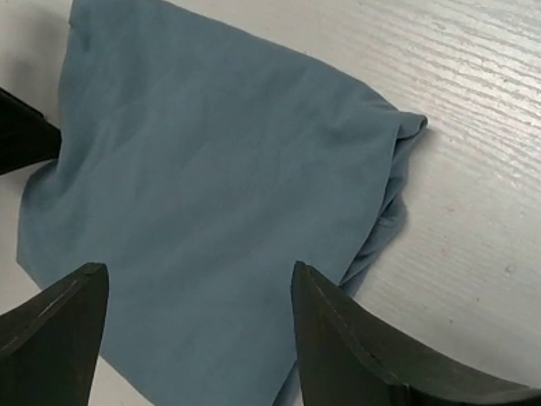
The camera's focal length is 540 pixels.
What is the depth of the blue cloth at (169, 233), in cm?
35.0
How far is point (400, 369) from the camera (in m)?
0.079
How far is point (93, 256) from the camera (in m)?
0.372
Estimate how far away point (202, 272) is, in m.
0.329
